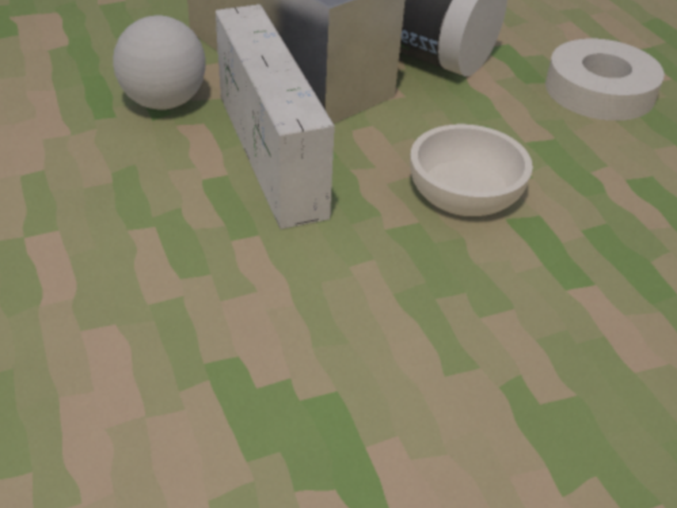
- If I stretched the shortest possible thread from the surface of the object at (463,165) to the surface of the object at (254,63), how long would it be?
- about 5 centimetres
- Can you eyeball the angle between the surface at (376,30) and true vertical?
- about 0 degrees
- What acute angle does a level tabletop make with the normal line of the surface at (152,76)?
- about 13 degrees
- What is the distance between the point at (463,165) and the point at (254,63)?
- about 14 centimetres
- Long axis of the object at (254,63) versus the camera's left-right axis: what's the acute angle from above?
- about 70 degrees
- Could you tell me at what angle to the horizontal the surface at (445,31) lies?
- about 77 degrees
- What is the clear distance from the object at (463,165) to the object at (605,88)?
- about 8 centimetres
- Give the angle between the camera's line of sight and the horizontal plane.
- about 43 degrees
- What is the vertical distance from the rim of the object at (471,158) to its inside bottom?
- about 2 centimetres
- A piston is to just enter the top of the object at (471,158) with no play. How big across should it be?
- about 6 centimetres
